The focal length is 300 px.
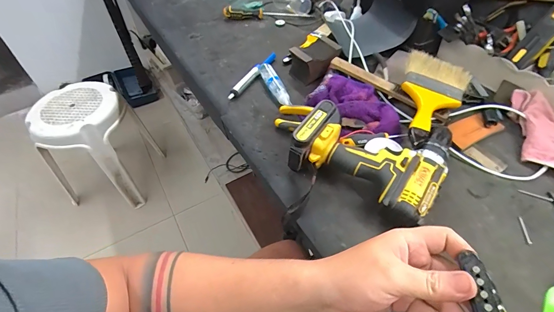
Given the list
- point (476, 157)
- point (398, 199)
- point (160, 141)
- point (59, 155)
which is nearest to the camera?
point (398, 199)

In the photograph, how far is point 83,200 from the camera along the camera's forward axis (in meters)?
1.411

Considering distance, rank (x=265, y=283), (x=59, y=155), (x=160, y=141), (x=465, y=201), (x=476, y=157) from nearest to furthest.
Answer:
(x=265, y=283) → (x=465, y=201) → (x=476, y=157) → (x=59, y=155) → (x=160, y=141)

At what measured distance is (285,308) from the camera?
0.318 m

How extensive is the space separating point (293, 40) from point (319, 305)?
658mm

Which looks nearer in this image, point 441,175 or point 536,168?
point 441,175

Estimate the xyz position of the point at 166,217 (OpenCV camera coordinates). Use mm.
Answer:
(-485, 268, 1306)

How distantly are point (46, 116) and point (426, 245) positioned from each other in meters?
1.265

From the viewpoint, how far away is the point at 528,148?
1.545 ft

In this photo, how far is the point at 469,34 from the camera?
1.894 ft

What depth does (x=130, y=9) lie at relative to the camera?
131.8 cm

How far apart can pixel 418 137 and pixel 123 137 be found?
4.519 feet

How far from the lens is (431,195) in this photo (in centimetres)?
38.2

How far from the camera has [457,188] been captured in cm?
43.9

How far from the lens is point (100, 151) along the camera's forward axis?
1.076m

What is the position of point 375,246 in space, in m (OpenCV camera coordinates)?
(0.099, 0.092, 0.301)

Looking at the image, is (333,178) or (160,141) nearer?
(333,178)

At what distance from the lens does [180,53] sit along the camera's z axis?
73.9cm

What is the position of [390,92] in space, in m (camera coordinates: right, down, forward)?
(0.212, -0.119, 0.557)

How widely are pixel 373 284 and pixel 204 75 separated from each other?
0.575m

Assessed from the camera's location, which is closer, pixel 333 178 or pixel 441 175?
pixel 441 175

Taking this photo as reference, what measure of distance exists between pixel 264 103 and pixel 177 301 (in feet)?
1.249
